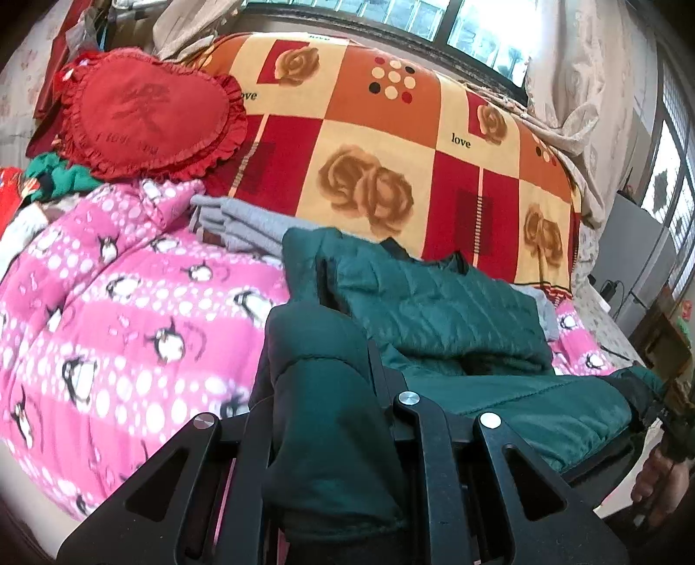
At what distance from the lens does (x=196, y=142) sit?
42.3 cm

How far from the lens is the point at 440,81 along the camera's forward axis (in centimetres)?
52.3

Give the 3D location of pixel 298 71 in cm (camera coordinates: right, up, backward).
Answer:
(-10.8, 50.0, -47.4)

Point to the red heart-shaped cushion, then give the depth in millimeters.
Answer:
(147,114), 322 millimeters

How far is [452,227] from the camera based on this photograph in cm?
55.9

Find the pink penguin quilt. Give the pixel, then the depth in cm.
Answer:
(130,329), 21.2 cm

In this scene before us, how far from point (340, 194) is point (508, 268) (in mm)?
452

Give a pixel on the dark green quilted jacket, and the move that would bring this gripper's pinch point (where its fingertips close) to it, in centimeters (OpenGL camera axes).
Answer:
[438, 313], offset (10.3, 0.3, -15.0)

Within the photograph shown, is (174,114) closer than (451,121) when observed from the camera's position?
Yes

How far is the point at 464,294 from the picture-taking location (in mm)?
328

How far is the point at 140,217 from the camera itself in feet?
1.14

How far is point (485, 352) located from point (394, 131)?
48.9 cm

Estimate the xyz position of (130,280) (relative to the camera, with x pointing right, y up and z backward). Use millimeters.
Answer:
(-287, 5, -273)

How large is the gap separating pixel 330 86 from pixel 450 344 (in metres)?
0.58

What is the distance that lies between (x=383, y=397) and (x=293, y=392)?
3.2cm

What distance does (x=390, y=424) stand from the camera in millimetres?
76

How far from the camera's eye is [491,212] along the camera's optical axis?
572 mm

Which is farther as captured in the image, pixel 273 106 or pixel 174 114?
pixel 273 106

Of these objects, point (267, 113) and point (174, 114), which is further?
point (267, 113)

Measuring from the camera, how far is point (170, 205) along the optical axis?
37.8 centimetres
